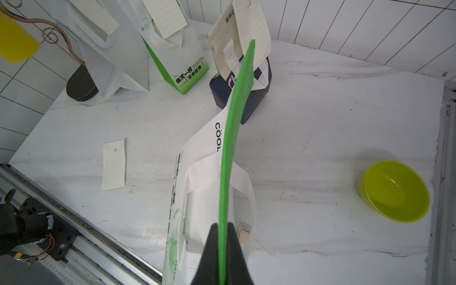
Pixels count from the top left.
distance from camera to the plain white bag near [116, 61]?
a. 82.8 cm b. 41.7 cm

b

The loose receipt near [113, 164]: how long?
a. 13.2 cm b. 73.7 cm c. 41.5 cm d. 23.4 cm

a

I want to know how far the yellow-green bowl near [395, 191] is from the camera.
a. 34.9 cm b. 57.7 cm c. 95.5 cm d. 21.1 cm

a

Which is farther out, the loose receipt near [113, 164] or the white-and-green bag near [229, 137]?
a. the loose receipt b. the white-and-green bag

a

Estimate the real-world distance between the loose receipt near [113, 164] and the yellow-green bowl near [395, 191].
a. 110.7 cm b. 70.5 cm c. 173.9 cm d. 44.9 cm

b

